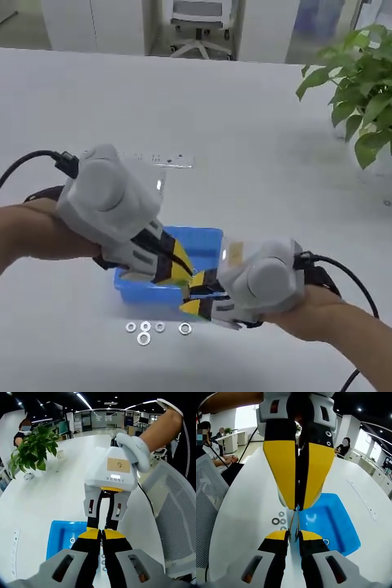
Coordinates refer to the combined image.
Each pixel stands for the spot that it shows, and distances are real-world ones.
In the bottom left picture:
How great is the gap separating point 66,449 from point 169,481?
997 millimetres

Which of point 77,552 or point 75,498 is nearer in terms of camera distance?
point 77,552

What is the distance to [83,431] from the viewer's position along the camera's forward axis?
524.1 cm

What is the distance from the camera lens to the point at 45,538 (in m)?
0.232

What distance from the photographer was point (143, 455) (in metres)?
0.084

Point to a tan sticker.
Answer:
[117, 465]

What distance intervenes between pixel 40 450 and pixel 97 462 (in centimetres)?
46.3

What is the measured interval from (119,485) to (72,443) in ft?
3.940

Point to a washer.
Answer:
[73,540]

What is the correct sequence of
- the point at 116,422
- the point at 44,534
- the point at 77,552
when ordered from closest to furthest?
the point at 77,552 → the point at 44,534 → the point at 116,422

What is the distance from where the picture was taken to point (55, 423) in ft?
12.603

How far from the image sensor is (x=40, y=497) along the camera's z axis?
1.235 feet

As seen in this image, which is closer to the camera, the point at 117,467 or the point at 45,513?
the point at 117,467

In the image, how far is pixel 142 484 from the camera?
0.378 metres

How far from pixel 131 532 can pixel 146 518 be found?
0.079 metres

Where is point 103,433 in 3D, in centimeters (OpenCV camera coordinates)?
(30.6, -315.9, 405.5)

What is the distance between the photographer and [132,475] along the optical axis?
0.087 metres

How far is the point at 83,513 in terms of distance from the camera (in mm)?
303

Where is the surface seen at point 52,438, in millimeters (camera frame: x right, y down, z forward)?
(-277, -308, 398)
